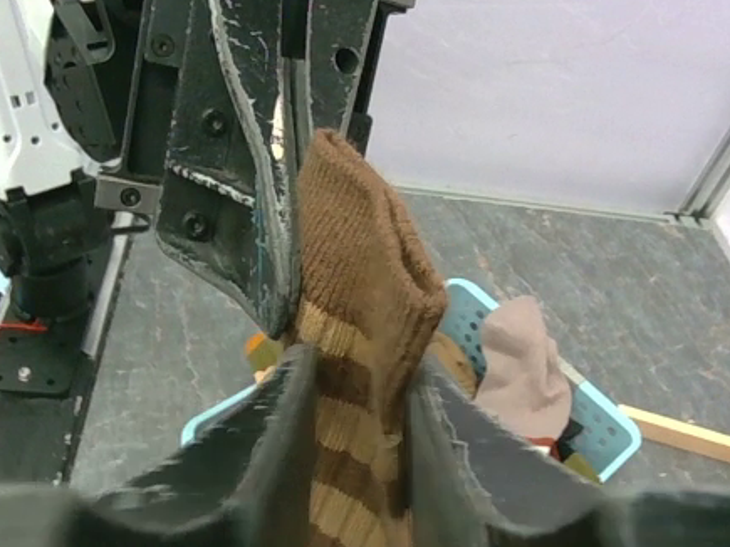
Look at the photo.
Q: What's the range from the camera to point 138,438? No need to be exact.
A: 23 in
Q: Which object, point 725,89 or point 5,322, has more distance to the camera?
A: Point 725,89
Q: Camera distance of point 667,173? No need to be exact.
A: 38 in
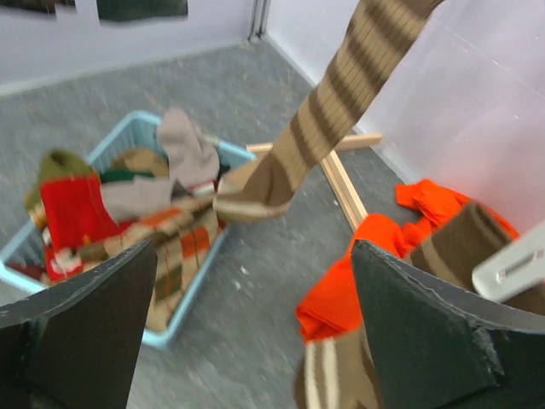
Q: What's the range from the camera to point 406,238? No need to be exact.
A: 21 in
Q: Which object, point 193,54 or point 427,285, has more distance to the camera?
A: Point 193,54
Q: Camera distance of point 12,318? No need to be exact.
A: 3 in
